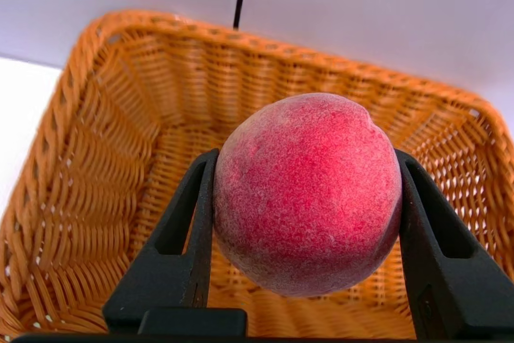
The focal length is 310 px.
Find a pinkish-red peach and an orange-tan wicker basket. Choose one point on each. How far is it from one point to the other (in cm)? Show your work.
Pinkish-red peach: pixel (308, 173), depth ≈ 9.1 cm
Orange-tan wicker basket: pixel (169, 76), depth ≈ 21.5 cm
Offset across the image ≈ 10.7 cm
Depth offset = 21.5 - 9.1 = 12.4 cm
Total distance = √(offset across the image² + depth offset²) = √(10.7² + 12.4²) = 16.4 cm
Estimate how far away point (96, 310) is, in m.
0.158
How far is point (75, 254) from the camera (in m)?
0.166
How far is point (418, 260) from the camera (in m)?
0.090
